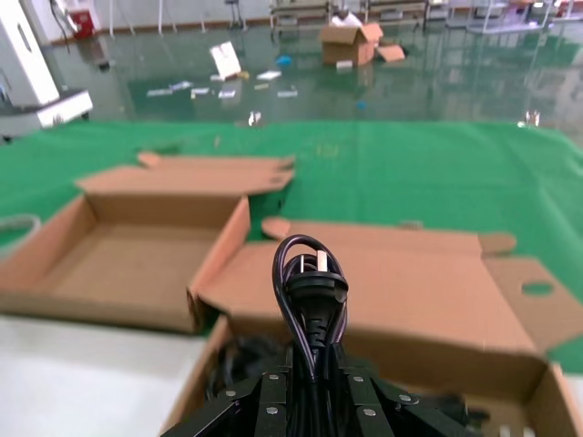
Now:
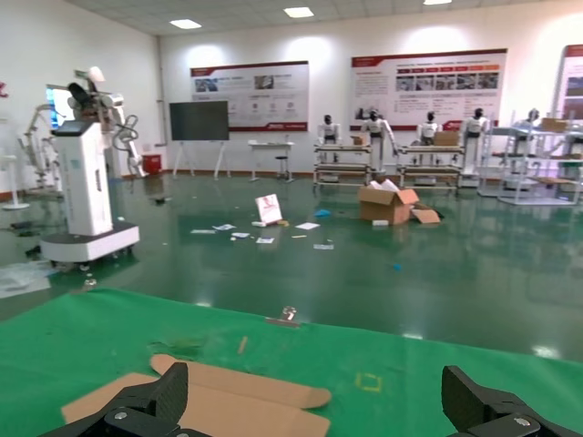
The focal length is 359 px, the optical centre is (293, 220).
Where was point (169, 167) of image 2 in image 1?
[103, 25]
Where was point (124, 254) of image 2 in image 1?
[81, 121]
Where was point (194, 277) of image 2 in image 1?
hidden
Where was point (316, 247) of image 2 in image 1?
[280, 95]
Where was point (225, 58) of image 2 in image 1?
out of view
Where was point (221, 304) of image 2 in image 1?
hidden
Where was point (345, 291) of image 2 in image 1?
hidden
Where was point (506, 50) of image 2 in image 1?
out of view
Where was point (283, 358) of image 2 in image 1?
[254, 145]
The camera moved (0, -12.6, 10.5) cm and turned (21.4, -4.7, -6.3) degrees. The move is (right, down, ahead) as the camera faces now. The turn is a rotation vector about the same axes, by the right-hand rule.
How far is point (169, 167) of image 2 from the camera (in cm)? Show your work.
In image 1: (103, 25)
Lens distortion: small
Without the rotation = (103, 25) rotated by (-21.4, 4.7, 6.3) degrees = (171, 164)
Disparity in y = 164 - 167 = -3 px, too small to triangulate
Depth by eye ~ 859.2 cm
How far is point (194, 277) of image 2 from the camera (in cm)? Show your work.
In image 1: hidden, so can't triangulate
Depth by eye ~ 301.0 cm
